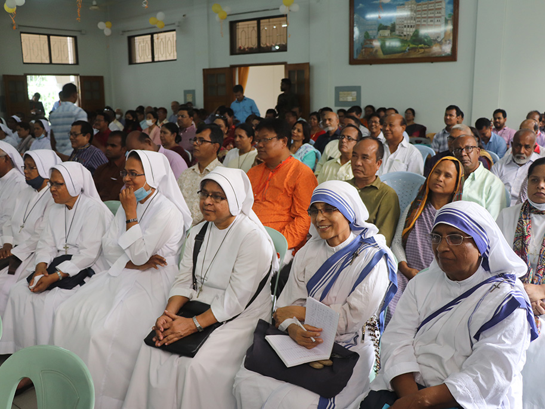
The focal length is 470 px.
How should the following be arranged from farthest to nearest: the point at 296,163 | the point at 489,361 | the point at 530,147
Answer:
the point at 530,147
the point at 296,163
the point at 489,361

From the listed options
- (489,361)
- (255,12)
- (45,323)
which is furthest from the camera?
(255,12)

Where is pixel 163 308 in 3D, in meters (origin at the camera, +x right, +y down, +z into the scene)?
(-0.61, 0.59, 2.63)

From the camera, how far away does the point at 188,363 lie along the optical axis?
205cm

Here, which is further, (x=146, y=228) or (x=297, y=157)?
(x=297, y=157)

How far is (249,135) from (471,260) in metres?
3.25

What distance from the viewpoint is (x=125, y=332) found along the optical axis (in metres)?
2.47

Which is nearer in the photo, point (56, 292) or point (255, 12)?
point (56, 292)

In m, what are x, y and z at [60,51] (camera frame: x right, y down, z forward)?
(-6.12, -4.43, 13.45)

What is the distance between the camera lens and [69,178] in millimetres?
2995

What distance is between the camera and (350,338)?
6.88 feet

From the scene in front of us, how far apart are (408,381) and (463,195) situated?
1.92m

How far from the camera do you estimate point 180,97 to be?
41.1ft

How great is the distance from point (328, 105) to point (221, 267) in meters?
7.90

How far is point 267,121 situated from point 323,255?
1.61 metres

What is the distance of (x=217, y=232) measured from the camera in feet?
8.05

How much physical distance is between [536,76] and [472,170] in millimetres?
5298

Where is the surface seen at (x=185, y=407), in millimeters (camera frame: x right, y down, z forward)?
(-382, 890, 2051)

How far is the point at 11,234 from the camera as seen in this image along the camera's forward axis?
354cm

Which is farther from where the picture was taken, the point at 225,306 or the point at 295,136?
the point at 295,136

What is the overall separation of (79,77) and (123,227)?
12.7 m

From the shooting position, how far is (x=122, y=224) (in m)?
2.87

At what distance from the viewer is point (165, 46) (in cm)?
1271
